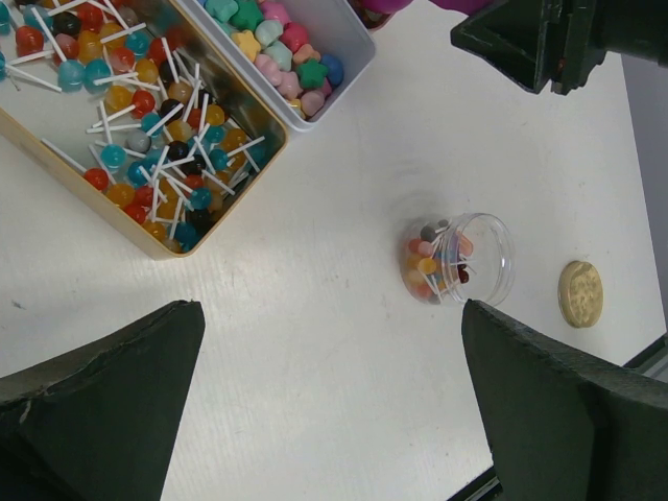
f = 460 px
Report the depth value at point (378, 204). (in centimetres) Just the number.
40.2
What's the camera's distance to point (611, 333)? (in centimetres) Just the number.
60.7
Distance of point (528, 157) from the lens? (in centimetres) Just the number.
53.0
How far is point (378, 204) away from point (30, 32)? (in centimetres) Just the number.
27.0
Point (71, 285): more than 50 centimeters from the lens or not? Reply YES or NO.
NO.
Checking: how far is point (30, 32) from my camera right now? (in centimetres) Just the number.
25.3
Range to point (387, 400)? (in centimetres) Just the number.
39.4
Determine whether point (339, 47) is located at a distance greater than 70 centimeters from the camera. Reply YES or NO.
NO.
